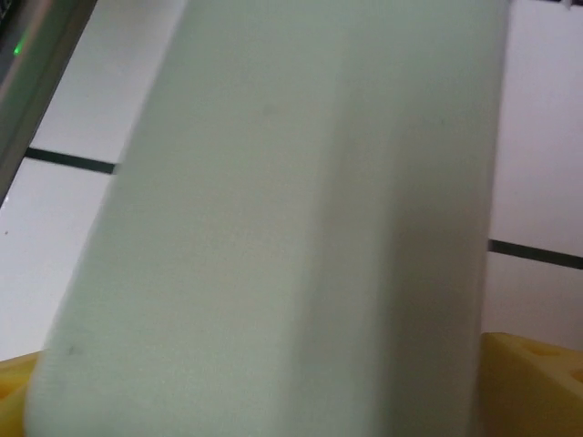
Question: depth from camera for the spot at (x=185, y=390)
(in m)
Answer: 0.091 m

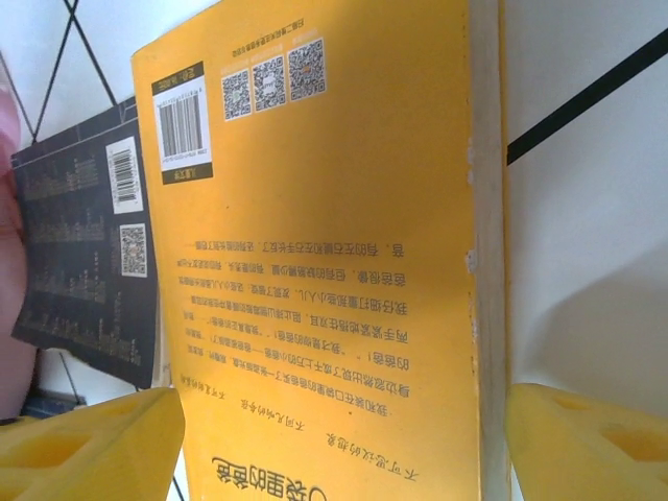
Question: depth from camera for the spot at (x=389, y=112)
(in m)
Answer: 0.094 m

